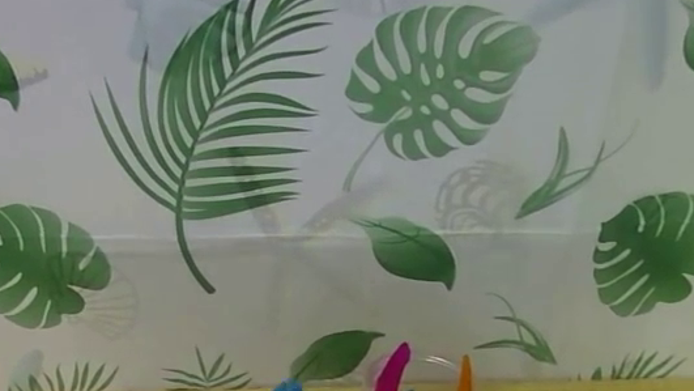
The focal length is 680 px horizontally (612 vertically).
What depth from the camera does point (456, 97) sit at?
563mm

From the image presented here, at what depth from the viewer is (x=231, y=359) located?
668 millimetres

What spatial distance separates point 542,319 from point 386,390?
22.7 cm

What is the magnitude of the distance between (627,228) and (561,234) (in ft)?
0.215

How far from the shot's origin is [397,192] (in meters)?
0.593

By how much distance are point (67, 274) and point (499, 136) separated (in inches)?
16.20

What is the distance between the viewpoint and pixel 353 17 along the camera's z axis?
1.755 feet

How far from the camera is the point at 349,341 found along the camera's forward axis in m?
0.664

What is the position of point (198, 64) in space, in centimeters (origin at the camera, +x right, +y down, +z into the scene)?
(-11.6, -11.2, 53.9)

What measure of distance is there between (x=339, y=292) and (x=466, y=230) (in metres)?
0.132

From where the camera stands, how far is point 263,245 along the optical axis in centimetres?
60.7

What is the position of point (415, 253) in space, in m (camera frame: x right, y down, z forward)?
(0.062, 0.059, 0.619)

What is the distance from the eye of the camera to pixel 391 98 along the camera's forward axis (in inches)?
22.02

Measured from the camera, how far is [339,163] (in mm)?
577

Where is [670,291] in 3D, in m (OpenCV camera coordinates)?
(0.312, 0.104, 0.667)

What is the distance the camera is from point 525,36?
1.808 feet
